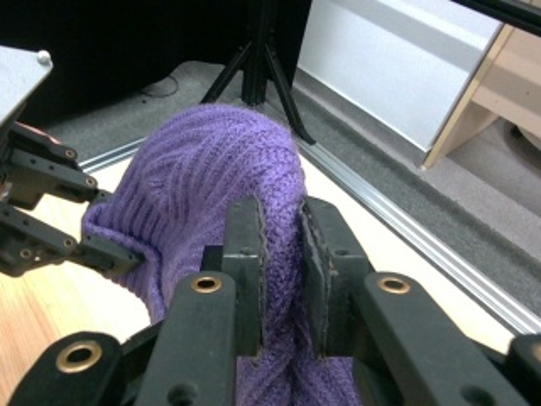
depth reading for the surface at [528, 268] = 122.4 cm
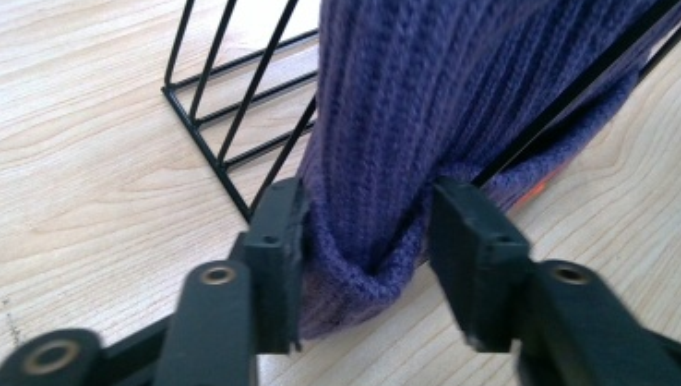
depth reading for the surface at [456, 165] = 10.6 cm
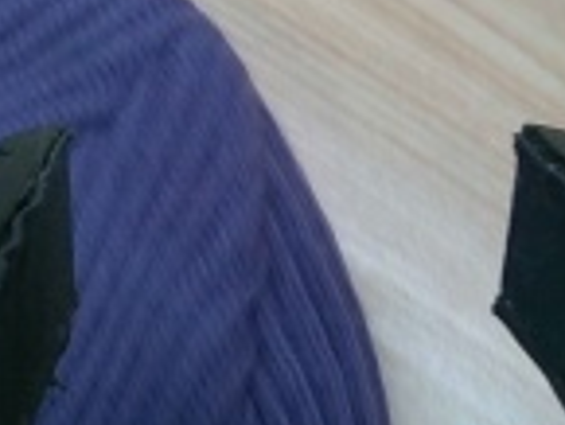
depth reading for the surface at [150, 337] = 15.2 cm
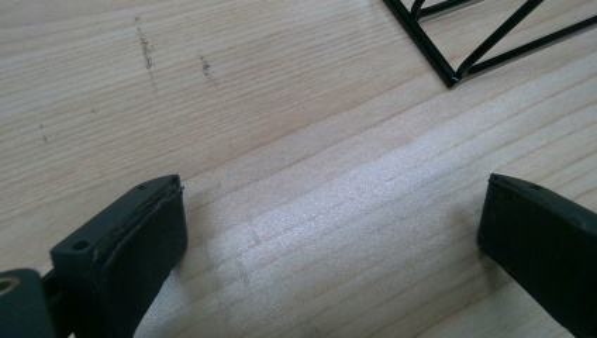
depth reading for the surface at [44, 231] = 10.1 cm
